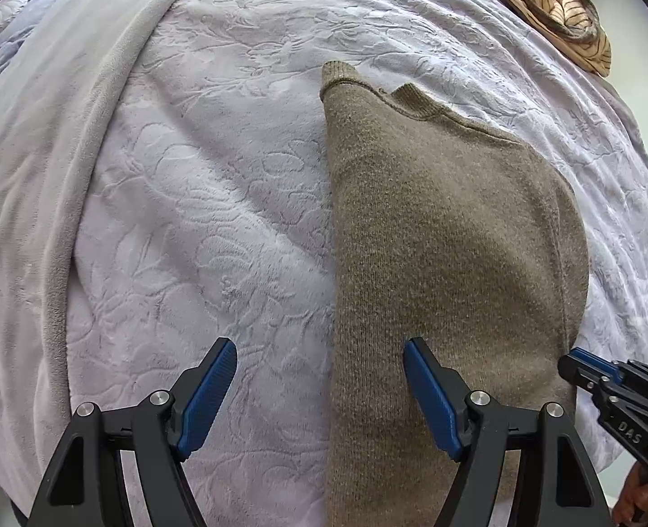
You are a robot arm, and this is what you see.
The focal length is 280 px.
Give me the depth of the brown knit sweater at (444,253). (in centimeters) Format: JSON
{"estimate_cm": 12.2}
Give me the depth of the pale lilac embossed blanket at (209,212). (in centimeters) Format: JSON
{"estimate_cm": 15.7}
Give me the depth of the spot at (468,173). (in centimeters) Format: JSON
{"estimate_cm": 14.8}
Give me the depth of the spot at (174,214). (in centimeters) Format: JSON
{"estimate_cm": 15.4}
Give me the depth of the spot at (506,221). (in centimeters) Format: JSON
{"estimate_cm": 14.1}
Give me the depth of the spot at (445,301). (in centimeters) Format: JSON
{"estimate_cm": 12.1}
